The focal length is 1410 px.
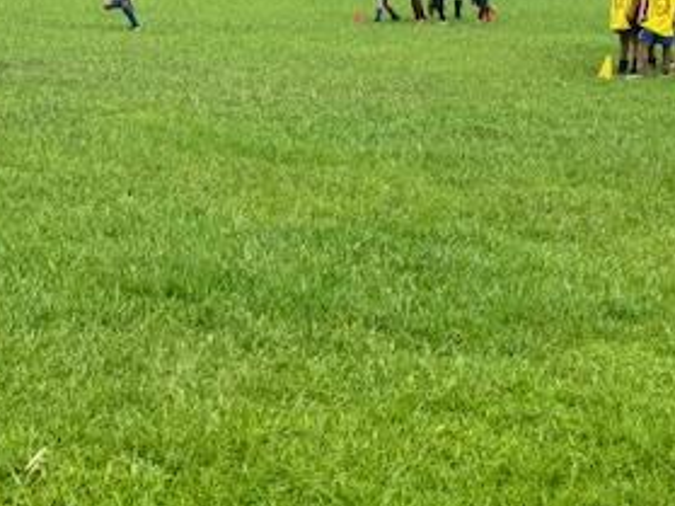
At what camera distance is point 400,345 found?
5.94 meters

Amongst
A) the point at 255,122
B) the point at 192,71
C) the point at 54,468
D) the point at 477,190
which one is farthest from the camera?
the point at 192,71

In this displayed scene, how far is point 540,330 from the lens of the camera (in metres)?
6.19

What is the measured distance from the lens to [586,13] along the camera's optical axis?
2525cm

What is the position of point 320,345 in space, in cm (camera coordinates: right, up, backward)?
(-7, -38, -588)

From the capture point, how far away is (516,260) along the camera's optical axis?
7337 millimetres

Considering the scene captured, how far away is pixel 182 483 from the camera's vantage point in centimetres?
440

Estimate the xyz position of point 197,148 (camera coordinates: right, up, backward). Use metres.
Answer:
(-1.04, 0.77, -10.42)

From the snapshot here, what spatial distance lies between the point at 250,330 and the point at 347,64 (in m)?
10.7

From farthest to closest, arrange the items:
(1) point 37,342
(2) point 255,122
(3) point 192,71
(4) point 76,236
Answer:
(3) point 192,71 > (2) point 255,122 > (4) point 76,236 > (1) point 37,342

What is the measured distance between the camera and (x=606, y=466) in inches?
186

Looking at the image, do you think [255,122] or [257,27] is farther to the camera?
[257,27]

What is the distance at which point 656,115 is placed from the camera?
42.1 ft

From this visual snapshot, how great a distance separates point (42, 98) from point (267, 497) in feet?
30.2

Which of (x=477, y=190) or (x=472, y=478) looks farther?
(x=477, y=190)

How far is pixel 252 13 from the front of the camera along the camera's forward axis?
2351 cm

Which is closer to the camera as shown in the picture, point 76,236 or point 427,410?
point 427,410

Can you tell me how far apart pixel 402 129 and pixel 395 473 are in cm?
718

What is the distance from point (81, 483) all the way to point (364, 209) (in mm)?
4356

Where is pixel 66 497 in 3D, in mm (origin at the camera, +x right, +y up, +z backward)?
(-819, -739, -4248)

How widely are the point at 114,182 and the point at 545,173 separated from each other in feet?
9.79

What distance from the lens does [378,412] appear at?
5084 mm

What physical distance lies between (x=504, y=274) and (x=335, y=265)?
32.6 inches
